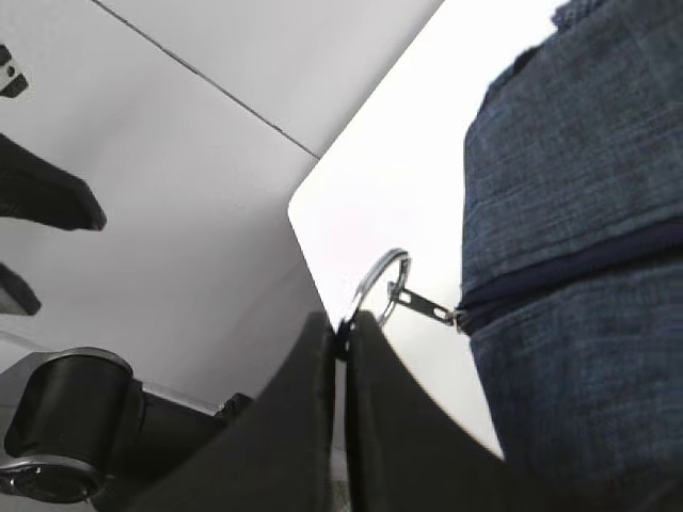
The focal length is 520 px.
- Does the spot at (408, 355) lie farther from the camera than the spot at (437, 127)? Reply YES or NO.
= NO
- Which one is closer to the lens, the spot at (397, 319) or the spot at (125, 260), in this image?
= spot at (397, 319)
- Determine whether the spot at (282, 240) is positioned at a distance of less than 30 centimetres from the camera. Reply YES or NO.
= NO
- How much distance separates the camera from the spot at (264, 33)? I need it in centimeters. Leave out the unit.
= 53.6
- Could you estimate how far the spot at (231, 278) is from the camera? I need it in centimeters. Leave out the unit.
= 66.3
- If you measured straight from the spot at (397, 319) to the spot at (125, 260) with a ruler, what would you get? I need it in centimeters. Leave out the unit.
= 34.2
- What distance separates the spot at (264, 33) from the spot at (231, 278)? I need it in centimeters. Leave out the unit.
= 29.6
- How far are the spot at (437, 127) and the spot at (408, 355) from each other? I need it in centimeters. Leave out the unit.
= 22.9
